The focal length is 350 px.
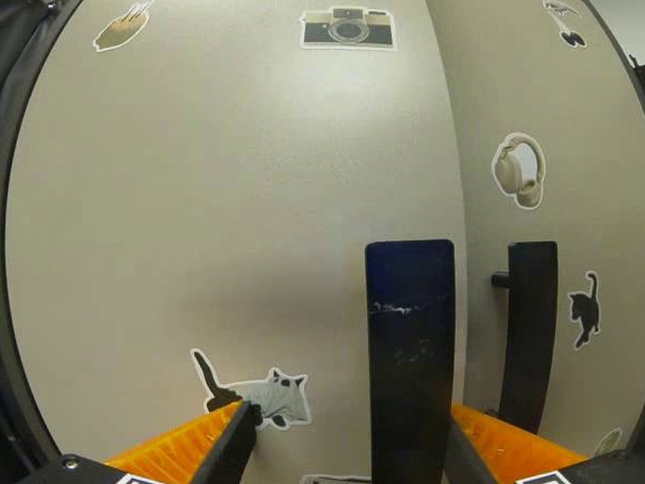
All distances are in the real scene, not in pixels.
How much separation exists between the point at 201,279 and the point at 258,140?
0.246 ft

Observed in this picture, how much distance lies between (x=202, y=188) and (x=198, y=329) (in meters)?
0.07

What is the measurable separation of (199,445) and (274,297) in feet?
0.25

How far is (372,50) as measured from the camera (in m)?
0.15

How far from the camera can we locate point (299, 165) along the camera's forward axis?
0.487ft

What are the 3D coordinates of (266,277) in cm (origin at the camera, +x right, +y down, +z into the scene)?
(-2.4, 1.7, 14.5)

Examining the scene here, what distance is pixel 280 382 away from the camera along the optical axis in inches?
5.57

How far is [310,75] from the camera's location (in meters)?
0.15

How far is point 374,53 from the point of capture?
0.504 ft

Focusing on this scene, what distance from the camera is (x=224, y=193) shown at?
0.15 meters

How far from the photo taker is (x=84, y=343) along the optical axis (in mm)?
144

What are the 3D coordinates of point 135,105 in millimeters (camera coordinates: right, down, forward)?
(-100, -83, 153)

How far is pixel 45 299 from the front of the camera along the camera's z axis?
0.479 ft

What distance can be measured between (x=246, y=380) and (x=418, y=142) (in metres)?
0.15

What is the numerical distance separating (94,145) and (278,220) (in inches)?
4.56

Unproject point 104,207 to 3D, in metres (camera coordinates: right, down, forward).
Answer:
(-0.110, -0.021, 0.149)

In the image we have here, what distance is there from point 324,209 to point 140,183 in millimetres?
90

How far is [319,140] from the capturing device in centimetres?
14.9
